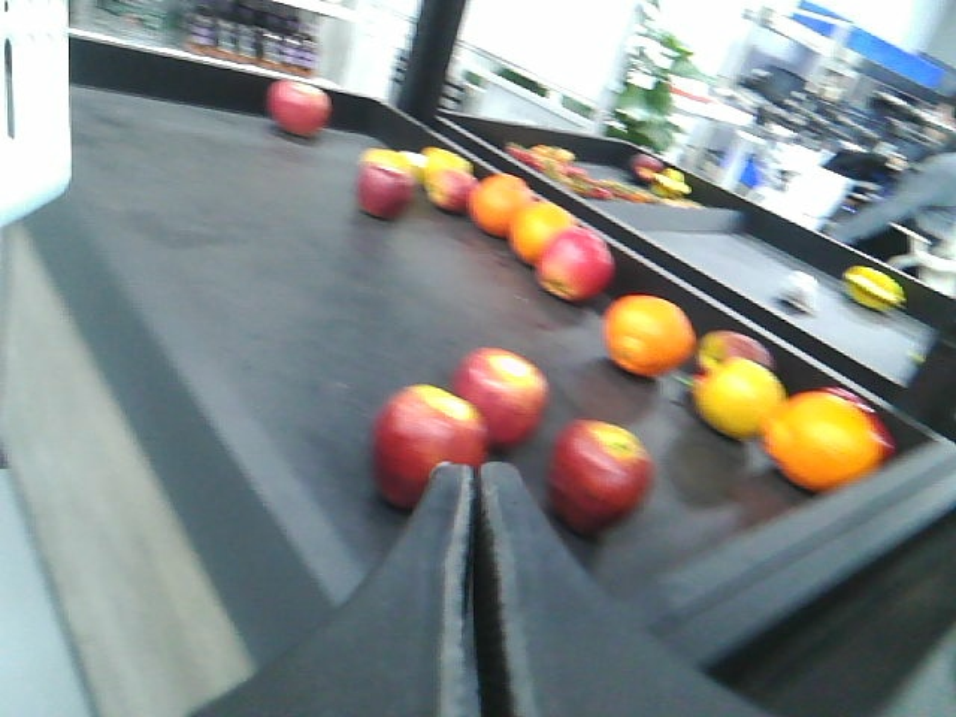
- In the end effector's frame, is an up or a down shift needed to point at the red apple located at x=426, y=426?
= down
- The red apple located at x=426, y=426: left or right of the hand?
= left
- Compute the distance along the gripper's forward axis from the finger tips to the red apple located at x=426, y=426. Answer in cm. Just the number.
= 33.2
